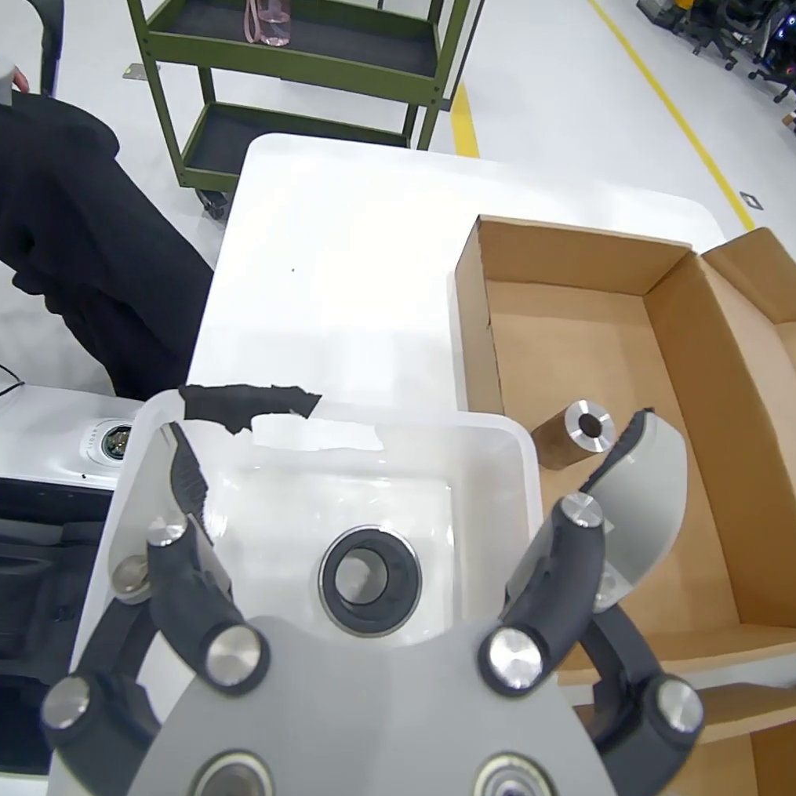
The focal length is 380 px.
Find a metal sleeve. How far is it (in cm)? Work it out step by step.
Location: (569, 438)
Opposite edges: (563, 409), (582, 459)
Span in pixels = √((582 - 563)² + (459 - 409)²) = 53 px
Actual span ≈ 3.7 cm
Depth = focal length · actual span / span in pixels = 380 · 3.7 / 53 = 26.5 cm
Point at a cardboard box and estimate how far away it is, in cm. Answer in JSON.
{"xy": [713, 523], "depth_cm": 28.6}
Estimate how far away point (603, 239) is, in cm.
31.9
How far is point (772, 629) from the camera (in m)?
0.227
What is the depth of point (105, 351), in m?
0.547
